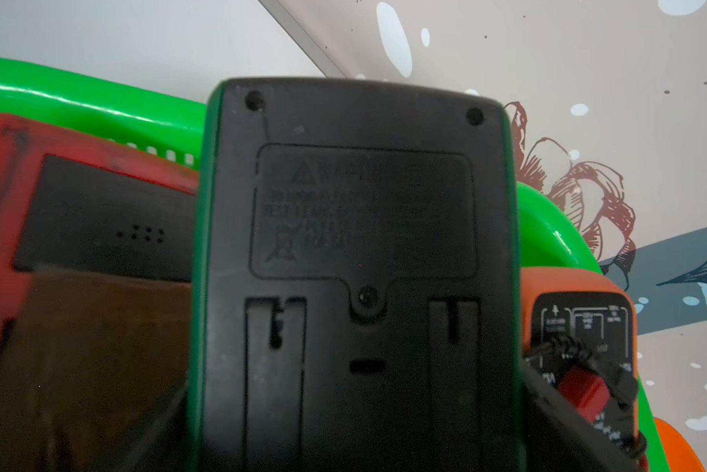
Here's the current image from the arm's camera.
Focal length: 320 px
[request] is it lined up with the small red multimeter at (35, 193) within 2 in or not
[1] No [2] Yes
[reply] 1
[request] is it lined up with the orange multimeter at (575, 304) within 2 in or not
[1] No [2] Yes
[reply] 1
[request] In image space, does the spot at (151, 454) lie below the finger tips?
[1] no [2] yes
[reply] 2
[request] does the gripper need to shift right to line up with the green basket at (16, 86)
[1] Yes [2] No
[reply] 2
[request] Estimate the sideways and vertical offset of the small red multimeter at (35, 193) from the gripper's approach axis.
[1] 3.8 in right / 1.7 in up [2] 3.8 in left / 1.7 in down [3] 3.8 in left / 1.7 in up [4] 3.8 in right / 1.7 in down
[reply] 3
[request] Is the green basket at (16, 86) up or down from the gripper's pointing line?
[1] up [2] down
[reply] 1
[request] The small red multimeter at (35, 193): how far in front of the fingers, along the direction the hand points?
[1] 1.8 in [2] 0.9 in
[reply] 2
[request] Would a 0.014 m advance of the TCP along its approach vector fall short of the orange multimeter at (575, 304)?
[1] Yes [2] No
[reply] 1
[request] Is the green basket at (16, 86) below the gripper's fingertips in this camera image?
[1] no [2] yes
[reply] 1
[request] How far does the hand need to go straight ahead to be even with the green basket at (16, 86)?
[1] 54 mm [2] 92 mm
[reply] 1
